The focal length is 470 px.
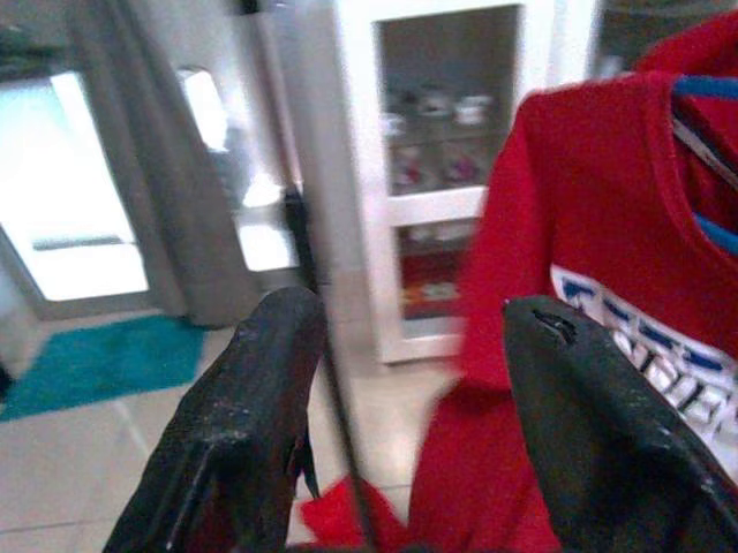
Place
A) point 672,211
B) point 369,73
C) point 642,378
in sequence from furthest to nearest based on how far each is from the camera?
point 369,73
point 672,211
point 642,378

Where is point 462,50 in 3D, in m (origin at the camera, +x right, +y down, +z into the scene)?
(0.151, -0.382, 0.790)

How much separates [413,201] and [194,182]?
19.70 inches

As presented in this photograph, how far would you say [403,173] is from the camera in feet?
2.962

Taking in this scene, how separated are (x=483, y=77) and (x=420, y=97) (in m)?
0.114

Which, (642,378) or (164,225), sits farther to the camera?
(164,225)

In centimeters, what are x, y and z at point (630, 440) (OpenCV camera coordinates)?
(3.3, 2.1, 6.1)

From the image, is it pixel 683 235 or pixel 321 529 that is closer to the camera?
pixel 683 235

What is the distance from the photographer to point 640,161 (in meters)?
0.243

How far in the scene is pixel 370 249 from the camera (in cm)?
95.6

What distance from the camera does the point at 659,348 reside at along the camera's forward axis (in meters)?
0.297

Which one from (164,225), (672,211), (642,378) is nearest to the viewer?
(642,378)

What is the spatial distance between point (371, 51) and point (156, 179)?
22.26 inches

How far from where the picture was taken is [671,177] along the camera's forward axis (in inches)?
9.07

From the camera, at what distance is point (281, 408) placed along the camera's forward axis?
0.066m

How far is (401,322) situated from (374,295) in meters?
0.133

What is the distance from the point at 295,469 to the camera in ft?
0.222

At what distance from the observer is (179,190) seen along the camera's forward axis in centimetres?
105.2

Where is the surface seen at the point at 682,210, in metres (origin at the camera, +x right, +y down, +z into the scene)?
(0.153, -0.033, 0.232)

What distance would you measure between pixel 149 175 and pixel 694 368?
1.051m

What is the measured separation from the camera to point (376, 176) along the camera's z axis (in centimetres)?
88.0

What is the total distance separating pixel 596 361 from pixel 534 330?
0.035ft
